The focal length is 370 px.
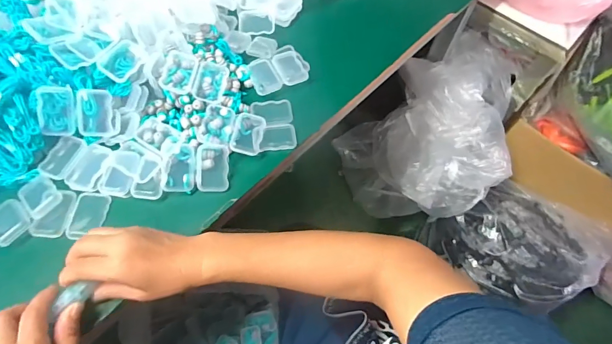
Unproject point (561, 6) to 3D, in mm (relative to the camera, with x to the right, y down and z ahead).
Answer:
(477, -308, 694)

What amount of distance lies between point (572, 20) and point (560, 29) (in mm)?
43

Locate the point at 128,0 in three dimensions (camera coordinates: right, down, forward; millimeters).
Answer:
(-244, -235, 512)

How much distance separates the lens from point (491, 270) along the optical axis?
888 millimetres

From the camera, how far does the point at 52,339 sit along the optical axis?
338mm

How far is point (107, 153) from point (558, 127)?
947mm

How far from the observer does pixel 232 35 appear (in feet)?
1.811

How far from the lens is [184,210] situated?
17.67 inches

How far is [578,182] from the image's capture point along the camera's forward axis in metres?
0.853

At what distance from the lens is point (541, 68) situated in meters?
0.757

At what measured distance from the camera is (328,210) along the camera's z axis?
50.09 inches

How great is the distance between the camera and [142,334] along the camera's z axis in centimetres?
53.6

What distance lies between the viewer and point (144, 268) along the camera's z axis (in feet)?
1.141

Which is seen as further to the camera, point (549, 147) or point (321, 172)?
point (321, 172)

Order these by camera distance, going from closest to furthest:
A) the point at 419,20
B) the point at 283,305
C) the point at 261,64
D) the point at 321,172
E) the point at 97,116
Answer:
the point at 97,116 < the point at 261,64 < the point at 283,305 < the point at 419,20 < the point at 321,172

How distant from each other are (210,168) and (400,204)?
0.767 metres

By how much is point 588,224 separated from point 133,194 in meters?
1.040

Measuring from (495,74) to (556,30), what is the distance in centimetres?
14.2

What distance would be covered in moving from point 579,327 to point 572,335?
0.109 feet

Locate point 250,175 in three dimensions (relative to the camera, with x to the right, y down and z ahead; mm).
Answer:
(-70, 4, 466)

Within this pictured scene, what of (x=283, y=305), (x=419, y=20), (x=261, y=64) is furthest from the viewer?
(x=419, y=20)

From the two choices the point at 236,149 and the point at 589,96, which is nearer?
the point at 236,149

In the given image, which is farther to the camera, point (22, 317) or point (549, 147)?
point (549, 147)
